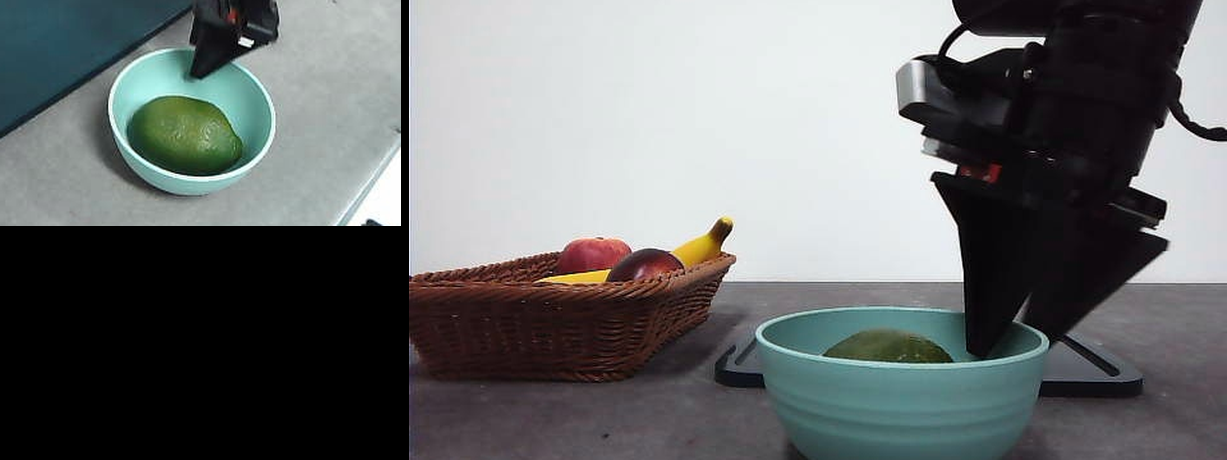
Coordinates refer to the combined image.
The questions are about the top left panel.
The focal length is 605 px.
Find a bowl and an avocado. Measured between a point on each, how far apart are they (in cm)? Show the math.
Bowl: pixel (251, 154), depth ≈ 44.0 cm
Avocado: pixel (185, 135), depth ≈ 43.3 cm
Offset in the image plane ≈ 5.1 cm
Depth offset = 44.0 − 43.3 = 0.7 cm
Distance = √(offset in the image plane² + depth offset²) = √(5.1² + 0.7²) = 5.1 cm
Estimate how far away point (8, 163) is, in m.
0.45
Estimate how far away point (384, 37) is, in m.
0.59
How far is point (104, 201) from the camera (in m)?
0.44
